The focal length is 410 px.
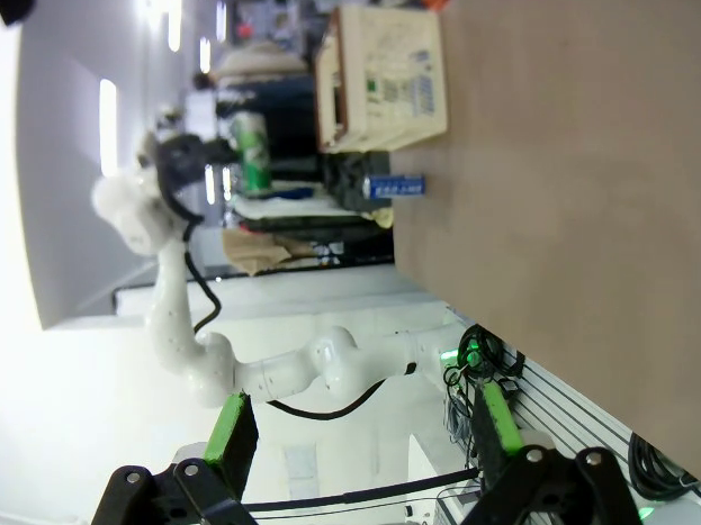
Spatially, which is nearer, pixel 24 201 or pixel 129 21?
pixel 24 201

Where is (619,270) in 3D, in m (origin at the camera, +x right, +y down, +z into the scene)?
(0.283, 0.007, 0.369)

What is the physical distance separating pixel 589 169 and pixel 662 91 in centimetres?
13.5

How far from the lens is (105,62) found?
212.3cm

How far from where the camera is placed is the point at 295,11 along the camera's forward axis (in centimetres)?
264.5

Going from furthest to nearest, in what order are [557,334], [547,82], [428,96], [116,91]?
[116,91] > [428,96] > [557,334] > [547,82]

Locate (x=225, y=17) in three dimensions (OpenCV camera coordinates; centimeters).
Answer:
(-92.4, -182.8, 258.7)

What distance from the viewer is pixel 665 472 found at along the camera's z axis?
0.373m

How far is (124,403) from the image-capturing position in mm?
1565

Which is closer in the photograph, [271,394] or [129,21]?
[271,394]

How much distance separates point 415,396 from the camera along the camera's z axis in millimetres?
1733

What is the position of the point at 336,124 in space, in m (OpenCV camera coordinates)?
(-0.030, -0.308, 0.882)

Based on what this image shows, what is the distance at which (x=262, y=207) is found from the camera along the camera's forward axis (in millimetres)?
1590

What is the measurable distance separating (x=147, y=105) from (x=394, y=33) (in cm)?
248.2

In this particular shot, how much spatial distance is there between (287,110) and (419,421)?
1.439m

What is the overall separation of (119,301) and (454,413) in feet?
4.633

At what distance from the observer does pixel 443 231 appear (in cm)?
81.0

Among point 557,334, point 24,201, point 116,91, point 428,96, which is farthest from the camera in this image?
point 116,91

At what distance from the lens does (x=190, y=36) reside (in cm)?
257.4

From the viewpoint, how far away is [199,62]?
260.5cm

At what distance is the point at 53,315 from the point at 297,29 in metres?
2.452

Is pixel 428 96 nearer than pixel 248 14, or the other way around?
pixel 428 96

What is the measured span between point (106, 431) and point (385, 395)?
1.323m
